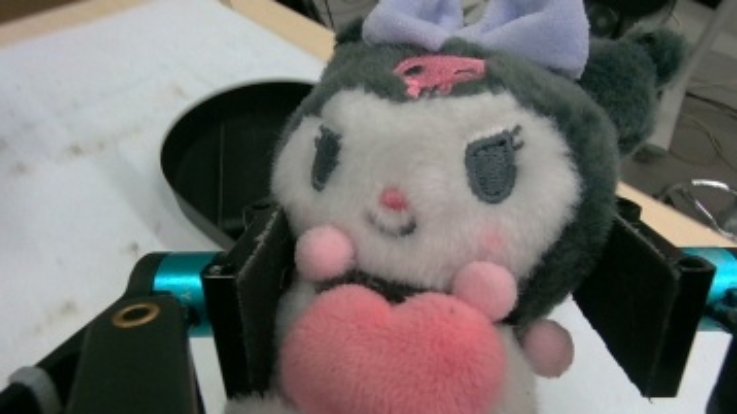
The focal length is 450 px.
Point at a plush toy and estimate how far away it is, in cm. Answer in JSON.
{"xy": [464, 128], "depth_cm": 8.1}
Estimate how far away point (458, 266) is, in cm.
8.2
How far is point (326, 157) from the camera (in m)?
0.087
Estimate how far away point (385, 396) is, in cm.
6.4
